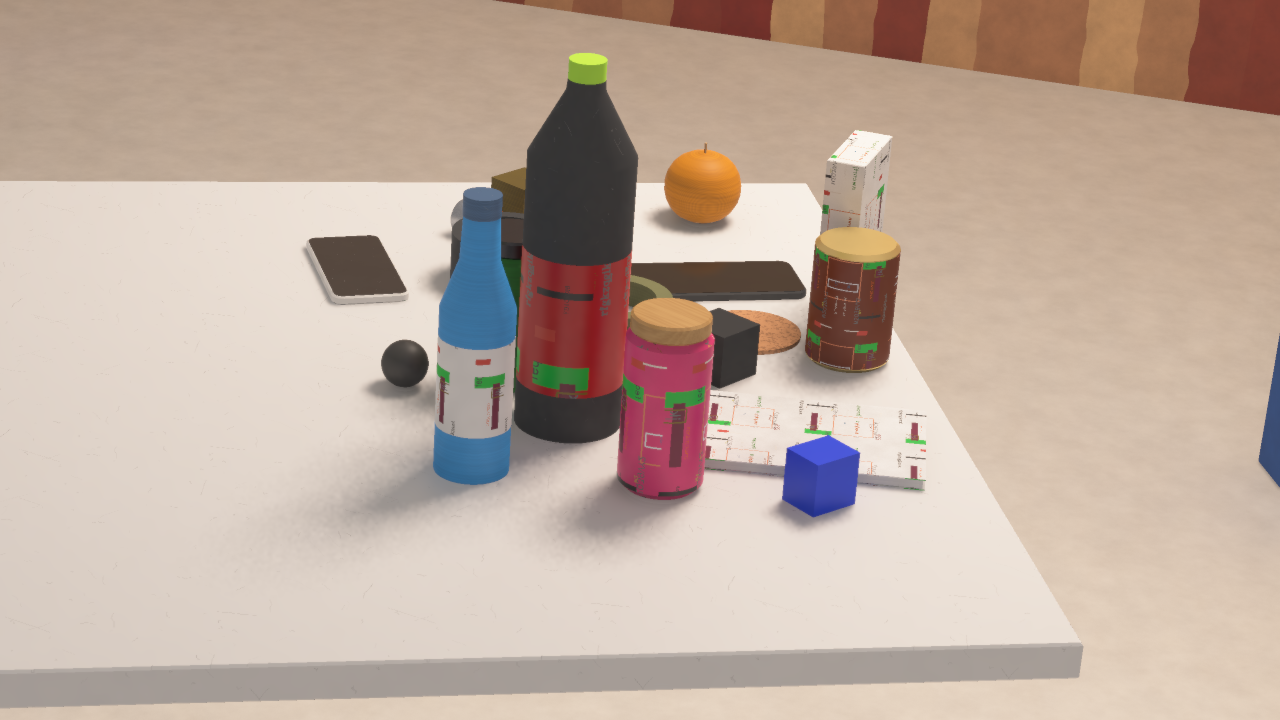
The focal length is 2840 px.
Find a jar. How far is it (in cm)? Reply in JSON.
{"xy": [665, 398], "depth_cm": 216.7}
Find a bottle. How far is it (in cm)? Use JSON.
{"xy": [476, 352], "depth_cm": 216.7}
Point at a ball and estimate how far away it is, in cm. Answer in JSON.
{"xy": [404, 363], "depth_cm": 234.6}
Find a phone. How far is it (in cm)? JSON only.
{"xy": [725, 280], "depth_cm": 261.0}
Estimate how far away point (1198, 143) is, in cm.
535.4
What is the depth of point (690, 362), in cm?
215.9
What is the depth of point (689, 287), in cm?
258.9
